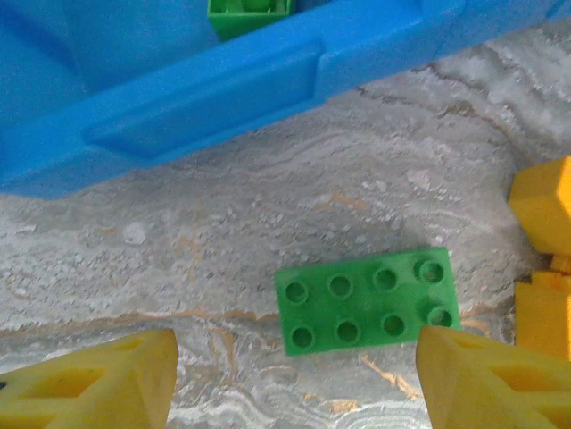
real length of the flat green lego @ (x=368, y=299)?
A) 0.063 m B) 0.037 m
A
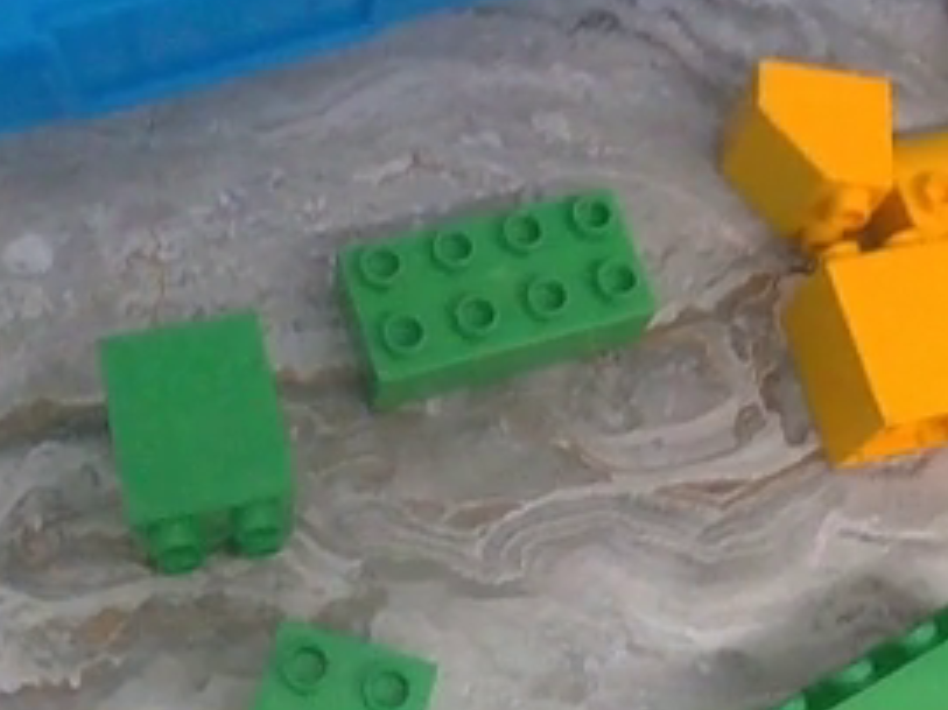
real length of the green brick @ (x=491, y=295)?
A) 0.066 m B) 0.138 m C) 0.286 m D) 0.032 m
A
